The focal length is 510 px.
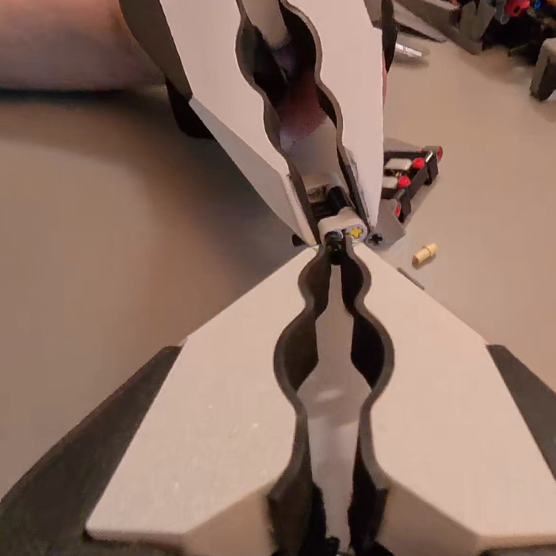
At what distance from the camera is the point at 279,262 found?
9.45 inches

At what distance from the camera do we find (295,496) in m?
0.072

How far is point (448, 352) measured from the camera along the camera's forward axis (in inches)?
3.50

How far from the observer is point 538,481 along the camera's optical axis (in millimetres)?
65

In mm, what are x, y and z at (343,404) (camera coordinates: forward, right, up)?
(191, 26, -49)

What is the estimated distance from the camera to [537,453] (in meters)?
0.069

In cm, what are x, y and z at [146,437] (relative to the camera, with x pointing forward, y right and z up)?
(7.8, -1.9, -2.4)

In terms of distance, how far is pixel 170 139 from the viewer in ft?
1.015

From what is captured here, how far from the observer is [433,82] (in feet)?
1.049

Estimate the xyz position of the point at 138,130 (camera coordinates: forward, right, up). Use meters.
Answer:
(0.318, -0.079, 0.085)

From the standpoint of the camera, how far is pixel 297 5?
0.573ft

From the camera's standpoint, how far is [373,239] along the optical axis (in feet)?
0.647
